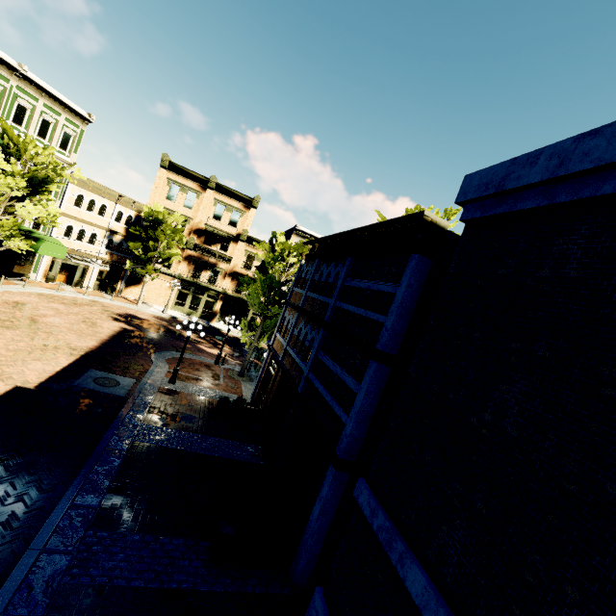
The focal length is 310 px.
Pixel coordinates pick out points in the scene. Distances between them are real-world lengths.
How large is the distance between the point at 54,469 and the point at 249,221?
3039cm

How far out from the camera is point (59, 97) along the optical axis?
22.5m

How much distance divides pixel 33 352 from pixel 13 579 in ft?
38.7

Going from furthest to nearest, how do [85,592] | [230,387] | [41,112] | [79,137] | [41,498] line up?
[79,137] > [41,112] > [230,387] > [41,498] > [85,592]

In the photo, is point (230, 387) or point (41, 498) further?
point (230, 387)

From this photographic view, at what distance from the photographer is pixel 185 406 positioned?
47.4ft

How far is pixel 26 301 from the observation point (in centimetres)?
2075

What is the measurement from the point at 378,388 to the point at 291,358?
7.04 metres

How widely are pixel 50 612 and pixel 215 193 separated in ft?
113

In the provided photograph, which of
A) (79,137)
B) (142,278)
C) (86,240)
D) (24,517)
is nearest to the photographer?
(24,517)

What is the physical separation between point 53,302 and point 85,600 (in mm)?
22964

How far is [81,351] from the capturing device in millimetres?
16344

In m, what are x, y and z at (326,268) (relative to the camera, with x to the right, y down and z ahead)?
(0.84, -1.78, 13.76)

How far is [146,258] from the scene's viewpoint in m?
29.5

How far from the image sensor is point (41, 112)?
22.5m

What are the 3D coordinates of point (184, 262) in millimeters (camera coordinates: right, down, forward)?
(-13666, -5052, 34031)

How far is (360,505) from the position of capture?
6422mm

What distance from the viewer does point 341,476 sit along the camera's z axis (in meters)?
7.62

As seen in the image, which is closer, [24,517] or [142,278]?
[24,517]

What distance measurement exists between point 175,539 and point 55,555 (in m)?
2.42

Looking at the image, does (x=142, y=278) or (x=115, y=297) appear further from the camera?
(x=142, y=278)

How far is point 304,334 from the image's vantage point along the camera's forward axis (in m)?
13.5

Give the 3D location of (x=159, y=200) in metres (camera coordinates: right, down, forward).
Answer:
(-15.83, -11.42, 32.78)
